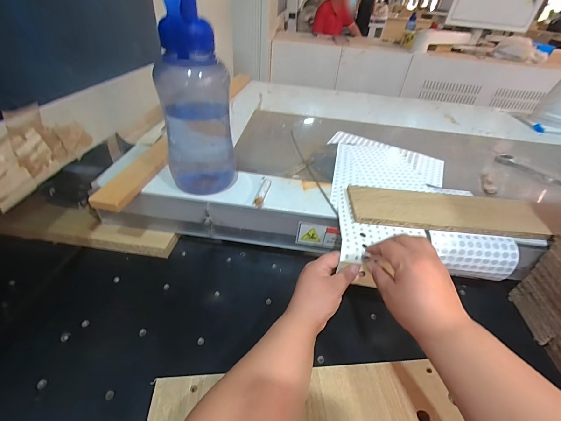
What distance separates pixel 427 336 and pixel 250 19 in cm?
183.8

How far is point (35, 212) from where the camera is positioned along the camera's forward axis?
54.4 cm

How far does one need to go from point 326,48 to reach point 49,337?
2129 mm

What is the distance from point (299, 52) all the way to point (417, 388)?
2122 millimetres

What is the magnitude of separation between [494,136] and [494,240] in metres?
0.475

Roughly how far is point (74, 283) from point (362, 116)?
0.793m

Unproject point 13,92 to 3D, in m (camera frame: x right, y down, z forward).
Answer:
(-0.330, -0.146, 0.334)

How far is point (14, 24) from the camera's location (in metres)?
0.346

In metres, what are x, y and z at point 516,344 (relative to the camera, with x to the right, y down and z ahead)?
(0.397, 0.225, 0.454)

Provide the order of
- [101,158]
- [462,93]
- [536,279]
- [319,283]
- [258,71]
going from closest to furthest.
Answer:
[319,283]
[536,279]
[101,158]
[258,71]
[462,93]

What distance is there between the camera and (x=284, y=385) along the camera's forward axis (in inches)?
10.64

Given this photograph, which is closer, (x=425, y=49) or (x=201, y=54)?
(x=201, y=54)

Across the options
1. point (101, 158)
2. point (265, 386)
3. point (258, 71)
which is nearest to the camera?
point (265, 386)

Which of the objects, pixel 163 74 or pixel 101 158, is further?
pixel 101 158

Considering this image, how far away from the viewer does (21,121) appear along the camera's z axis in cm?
34.4

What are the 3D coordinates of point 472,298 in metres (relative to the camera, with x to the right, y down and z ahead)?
(0.335, 0.154, 0.471)

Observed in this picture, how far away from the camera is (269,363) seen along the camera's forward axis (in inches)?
11.00

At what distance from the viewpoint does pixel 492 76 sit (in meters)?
1.886

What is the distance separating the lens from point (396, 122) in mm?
775

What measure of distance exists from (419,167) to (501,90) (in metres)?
1.981

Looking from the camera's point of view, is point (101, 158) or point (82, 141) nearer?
point (82, 141)

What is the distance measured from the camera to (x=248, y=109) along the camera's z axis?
2.523 ft

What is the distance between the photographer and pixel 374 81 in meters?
1.977
